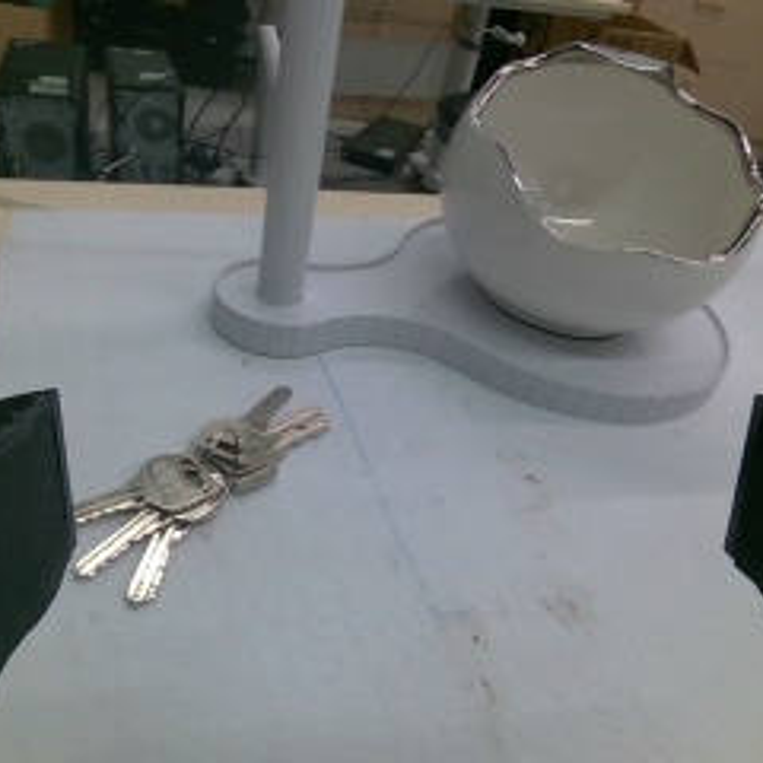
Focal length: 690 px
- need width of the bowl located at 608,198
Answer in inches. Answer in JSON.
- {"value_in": 5.1}
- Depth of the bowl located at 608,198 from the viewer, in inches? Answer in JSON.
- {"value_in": 13.9}
